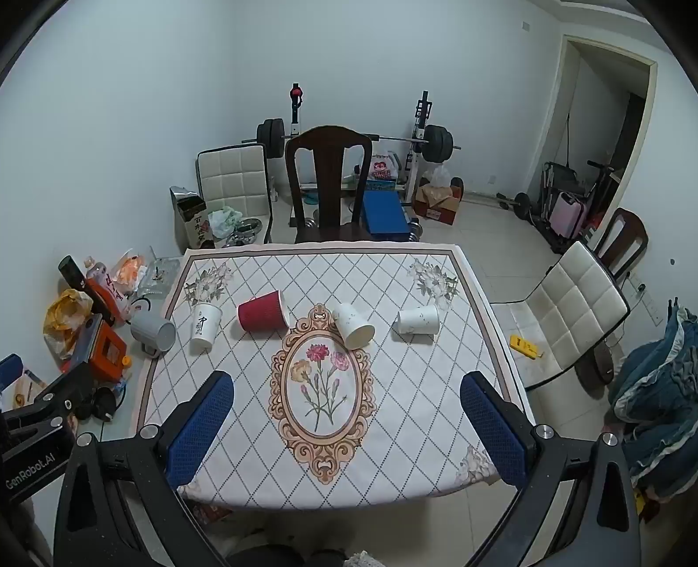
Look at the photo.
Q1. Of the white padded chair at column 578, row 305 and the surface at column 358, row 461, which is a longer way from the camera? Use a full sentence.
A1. Out of the white padded chair at column 578, row 305 and the surface at column 358, row 461, the one further from the camera is the white padded chair at column 578, row 305.

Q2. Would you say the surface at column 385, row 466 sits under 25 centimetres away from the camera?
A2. no

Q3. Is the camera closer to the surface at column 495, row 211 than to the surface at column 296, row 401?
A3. no

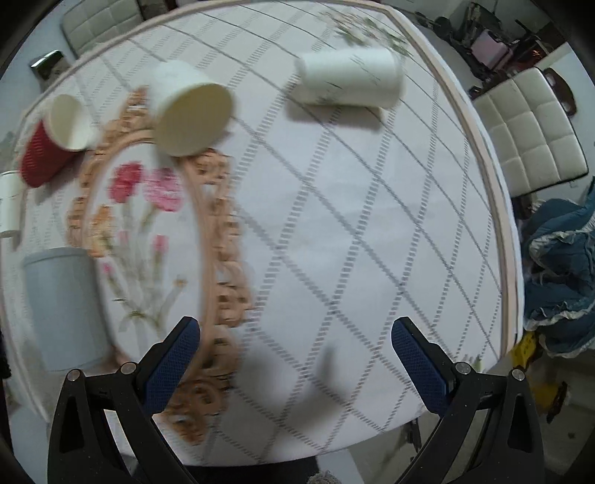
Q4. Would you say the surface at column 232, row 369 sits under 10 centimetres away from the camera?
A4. no

